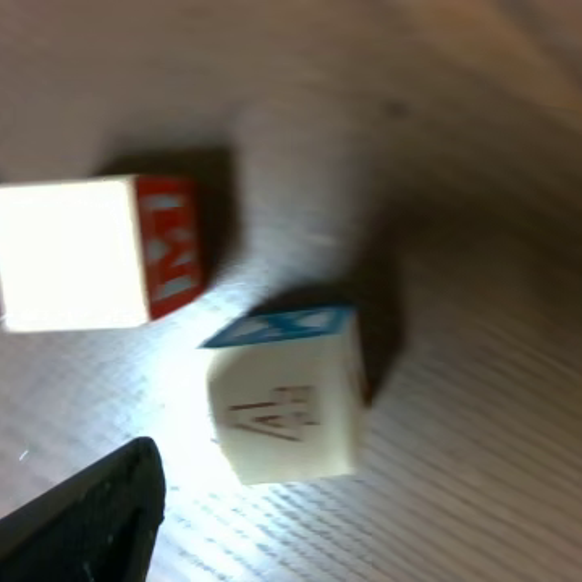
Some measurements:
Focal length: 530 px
Would at least one of these be false in the camera view: 'the red-lettered cube @ (92, 241) is left of the gripper', 'the gripper is right of the red-lettered cube @ (92, 241)'?
Answer:
no
Which side of the football-printed block @ (283, 372) is the red-lettered cube @ (92, 241) on, left or right?
Answer:
left
